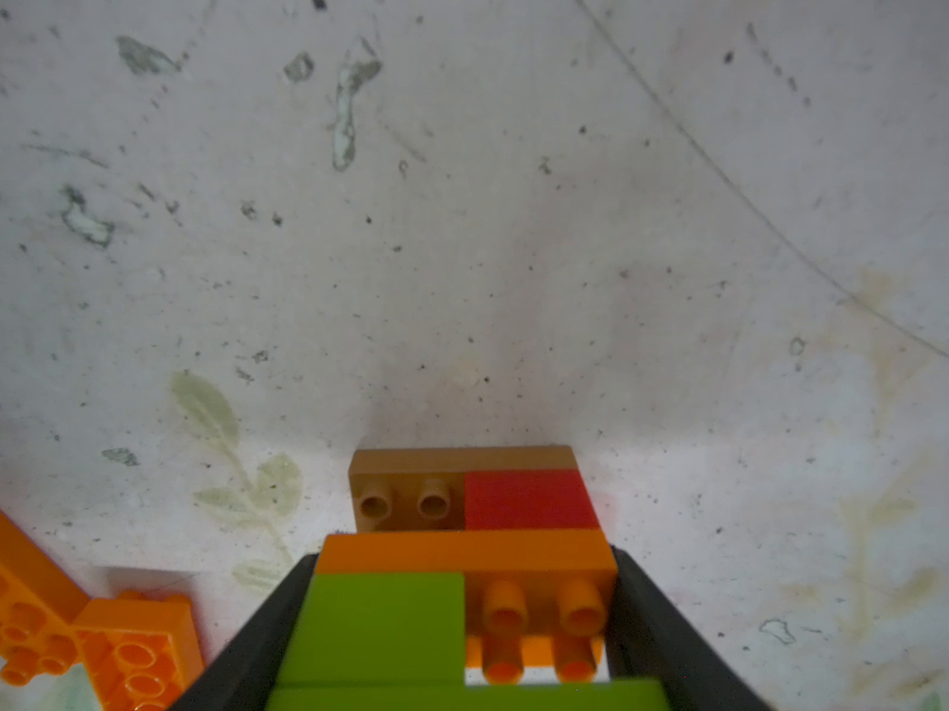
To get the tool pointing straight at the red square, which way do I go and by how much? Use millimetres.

12 millimetres right, 9 millimetres up

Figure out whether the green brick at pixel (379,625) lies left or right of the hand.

left

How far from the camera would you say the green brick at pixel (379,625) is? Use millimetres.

about 73 millimetres

